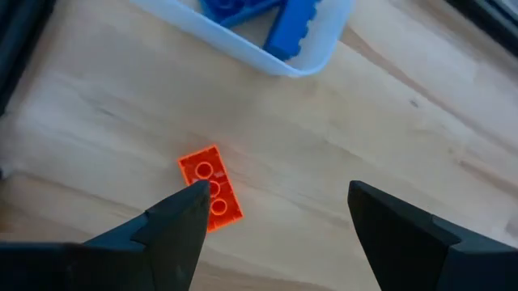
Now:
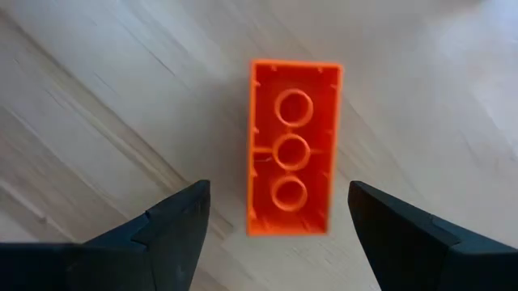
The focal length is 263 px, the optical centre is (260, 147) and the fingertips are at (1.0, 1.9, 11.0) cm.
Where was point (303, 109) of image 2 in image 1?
[208, 169]
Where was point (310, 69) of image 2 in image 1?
[203, 152]
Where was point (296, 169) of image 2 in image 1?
[216, 195]
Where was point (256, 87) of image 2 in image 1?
[183, 168]
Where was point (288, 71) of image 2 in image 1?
[194, 157]
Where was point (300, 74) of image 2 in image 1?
[200, 155]
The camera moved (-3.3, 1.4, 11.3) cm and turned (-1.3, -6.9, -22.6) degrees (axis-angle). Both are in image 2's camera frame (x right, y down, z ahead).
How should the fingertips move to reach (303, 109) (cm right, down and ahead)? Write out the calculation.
In image 1: (208, 169)
Lens distortion: small
Corrected for the turn = (208, 169) rotated by (1.3, 6.9, 22.6) degrees = (236, 148)
Parallax in x = 236 − 303 = -67 px
Pixels from centre = 236 − 260 = -24 px
Depth = (focal length × move right − pixels from centre × move ahead) / parallax = (263 × (-3.3) − (-24) × 11.3) / (-67) = (-867.9 − (-271.2)) / (-67) = -596.7 / (-67) = 8.9 cm
Right of the camera = (x − centre x) × depth / focal length = (303 − 260) × 8.9 / 263 = 1.5 cm
Down from the camera = (y − centre y) × depth / focal length = (109 − 147) × 8.9 / 263 = -1.3 cm
From the fingertips = (right, down, depth) − fingertips = (1.5, -1.3, 8.9) − (1.0, 1.9, 11.0) = (0.5, -3.2, -2.1) cm
Between the fingers? no
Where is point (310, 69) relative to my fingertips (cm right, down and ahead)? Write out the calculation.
In image 1: (203, 152)
Lens distortion: small
Corrected for the turn = (203, 152) rotated by (1.3, 6.9, 22.6) degrees = (238, 130)
Parallax in x = 238 − 310 = -72 px
Pixels from centre = 238 − 260 = -22 px
Depth = (focal length × move right − pixels from centre × move ahead) / parallax = (263 × (-3.3) − (-22) × 11.3) / (-72) = (-867.9 − (-248.6)) / (-72) = -619.3 / (-72) = 8.6 cm
Right of the camera = (x − centre x) × depth / focal length = (310 − 260) × 8.6 / 263 = 1.6 cm
Down from the camera = (y − centre y) × depth / focal length = (69 − 147) × 8.6 / 263 = -2.6 cm
From the fingertips = (right, down, depth) − fingertips = (1.6, -2.6, 8.6) − (1.0, 1.9, 11.0) = (0.6, -4.5, -2.4) cm
Between the fingers? no
